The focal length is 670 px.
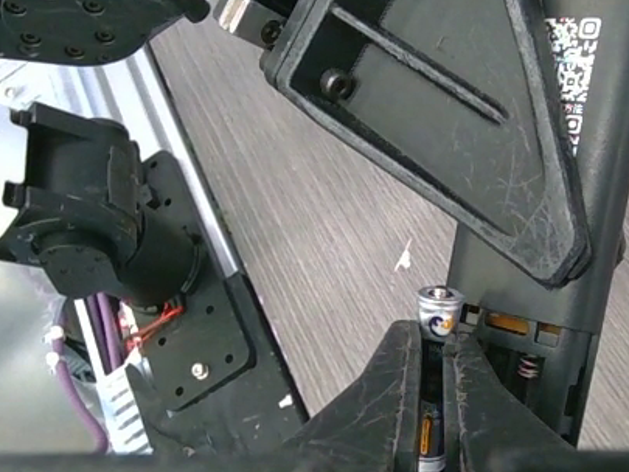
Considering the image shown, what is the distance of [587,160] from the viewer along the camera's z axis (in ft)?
0.441

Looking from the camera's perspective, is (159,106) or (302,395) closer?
(302,395)

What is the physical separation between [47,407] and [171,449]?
0.115 m

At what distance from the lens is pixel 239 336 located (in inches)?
17.95

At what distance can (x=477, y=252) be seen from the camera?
0.492 feet

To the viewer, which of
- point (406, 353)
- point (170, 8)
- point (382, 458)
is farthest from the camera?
point (170, 8)

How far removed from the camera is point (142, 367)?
0.489m

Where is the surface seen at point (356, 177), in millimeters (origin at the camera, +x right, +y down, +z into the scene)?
(31, -40, 472)

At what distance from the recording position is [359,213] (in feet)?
1.509

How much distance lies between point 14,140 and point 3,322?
9.50 inches

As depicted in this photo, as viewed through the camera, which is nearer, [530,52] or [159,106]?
[530,52]

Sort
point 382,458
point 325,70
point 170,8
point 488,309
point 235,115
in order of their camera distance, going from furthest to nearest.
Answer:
point 235,115, point 170,8, point 325,70, point 488,309, point 382,458

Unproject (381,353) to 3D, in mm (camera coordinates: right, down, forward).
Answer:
(13, 22, 124)

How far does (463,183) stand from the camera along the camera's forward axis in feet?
0.484

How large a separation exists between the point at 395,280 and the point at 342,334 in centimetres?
4.8

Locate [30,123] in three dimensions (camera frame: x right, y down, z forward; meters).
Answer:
(-0.145, -0.058, 0.388)

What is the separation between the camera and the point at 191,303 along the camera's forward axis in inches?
19.02

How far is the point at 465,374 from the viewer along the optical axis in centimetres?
10.8

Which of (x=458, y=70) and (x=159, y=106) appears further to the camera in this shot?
(x=159, y=106)

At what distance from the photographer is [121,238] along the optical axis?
404 millimetres

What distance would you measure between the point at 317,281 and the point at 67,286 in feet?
0.481

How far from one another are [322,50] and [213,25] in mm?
465

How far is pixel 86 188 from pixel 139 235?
0.045 meters
